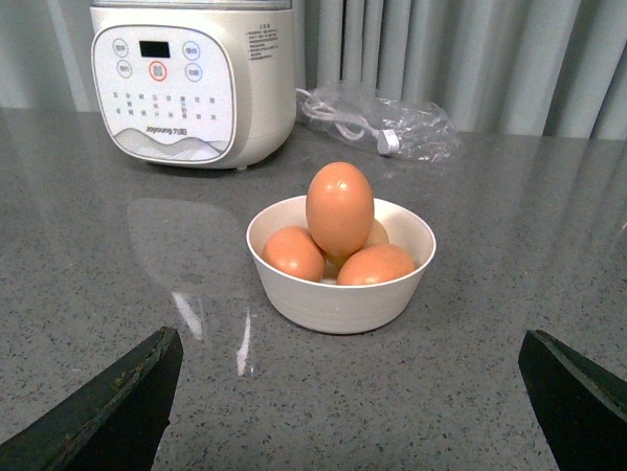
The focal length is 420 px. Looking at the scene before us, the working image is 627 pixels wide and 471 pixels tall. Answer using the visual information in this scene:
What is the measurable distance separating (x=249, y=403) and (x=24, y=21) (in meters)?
0.77

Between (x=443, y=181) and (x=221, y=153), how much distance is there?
0.25 metres

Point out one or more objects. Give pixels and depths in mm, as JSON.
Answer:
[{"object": "white bowl", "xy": [288, 289], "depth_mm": 231}, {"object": "egg", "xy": [340, 207], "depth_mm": 245}]

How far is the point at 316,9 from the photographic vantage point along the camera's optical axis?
61.0cm

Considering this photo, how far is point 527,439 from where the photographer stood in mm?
193

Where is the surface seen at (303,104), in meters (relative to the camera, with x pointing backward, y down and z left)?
(-0.651, -0.203, 0.016)

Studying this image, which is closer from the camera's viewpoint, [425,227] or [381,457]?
[381,457]

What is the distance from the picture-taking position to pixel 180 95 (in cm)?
40.5

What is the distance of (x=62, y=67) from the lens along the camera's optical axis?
69.9cm

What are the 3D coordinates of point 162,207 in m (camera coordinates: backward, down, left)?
(-0.397, -0.026, 0.144)

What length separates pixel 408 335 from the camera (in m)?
0.25

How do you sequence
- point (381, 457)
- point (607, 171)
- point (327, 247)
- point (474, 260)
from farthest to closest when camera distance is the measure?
1. point (607, 171)
2. point (474, 260)
3. point (327, 247)
4. point (381, 457)

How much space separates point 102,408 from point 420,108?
53.5 cm

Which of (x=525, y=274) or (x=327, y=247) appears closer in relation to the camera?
(x=327, y=247)

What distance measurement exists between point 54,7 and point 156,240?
1.720ft

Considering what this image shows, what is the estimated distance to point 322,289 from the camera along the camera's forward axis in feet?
0.72

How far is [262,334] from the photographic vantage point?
25.0 cm

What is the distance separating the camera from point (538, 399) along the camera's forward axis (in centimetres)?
9.3
